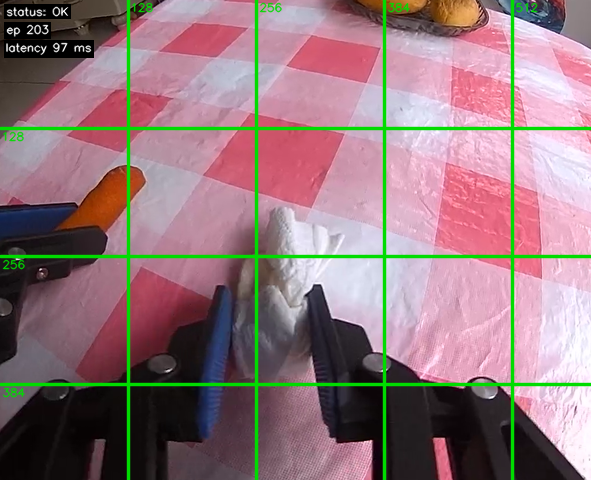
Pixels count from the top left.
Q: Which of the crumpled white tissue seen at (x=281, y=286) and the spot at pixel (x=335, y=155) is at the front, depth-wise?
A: The crumpled white tissue seen at (x=281, y=286) is closest.
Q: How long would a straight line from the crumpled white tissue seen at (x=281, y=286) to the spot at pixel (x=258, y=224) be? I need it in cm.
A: Estimated: 4.3 cm.
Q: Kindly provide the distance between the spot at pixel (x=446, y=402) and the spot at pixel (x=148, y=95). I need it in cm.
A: Estimated: 23.4 cm.
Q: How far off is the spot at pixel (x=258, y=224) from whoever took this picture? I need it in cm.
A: Maybe 15.3 cm.
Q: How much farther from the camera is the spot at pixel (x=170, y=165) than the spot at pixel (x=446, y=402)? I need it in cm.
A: 9.8 cm behind.
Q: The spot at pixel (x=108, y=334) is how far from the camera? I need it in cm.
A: Approximately 12.4 cm.
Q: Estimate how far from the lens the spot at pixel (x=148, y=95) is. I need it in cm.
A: Approximately 20.9 cm.
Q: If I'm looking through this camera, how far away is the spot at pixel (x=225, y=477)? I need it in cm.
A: Looks like 9.7 cm.
